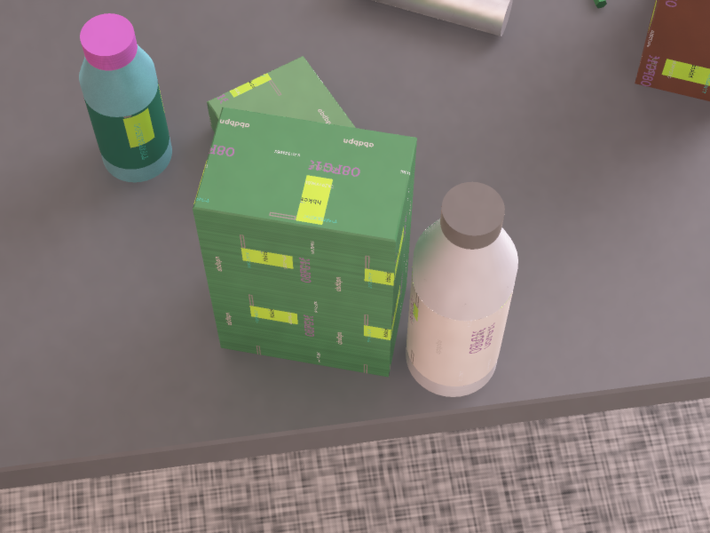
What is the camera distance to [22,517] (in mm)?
1423

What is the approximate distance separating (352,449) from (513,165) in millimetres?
684

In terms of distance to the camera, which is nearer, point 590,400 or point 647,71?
point 590,400

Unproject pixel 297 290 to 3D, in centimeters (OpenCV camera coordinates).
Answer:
(-3.0, 1.3, 69.4)

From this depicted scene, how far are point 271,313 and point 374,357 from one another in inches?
2.63

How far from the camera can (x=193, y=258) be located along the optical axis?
806mm

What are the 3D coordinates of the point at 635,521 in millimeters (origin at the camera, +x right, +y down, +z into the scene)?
(300, 272, 1421)

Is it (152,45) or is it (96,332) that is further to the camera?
(152,45)

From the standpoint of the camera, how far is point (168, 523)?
142.0 cm

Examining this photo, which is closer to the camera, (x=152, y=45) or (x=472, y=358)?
(x=472, y=358)

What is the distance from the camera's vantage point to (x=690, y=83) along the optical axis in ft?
2.793

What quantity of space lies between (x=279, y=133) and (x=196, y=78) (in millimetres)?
228

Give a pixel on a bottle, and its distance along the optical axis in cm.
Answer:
[123, 100], 76.0 cm

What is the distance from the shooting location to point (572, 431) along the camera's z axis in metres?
1.471

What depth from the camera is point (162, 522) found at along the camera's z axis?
4.661 feet

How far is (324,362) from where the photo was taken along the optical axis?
766 millimetres

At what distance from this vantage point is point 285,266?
26.53 inches

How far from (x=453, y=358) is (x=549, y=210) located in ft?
0.494
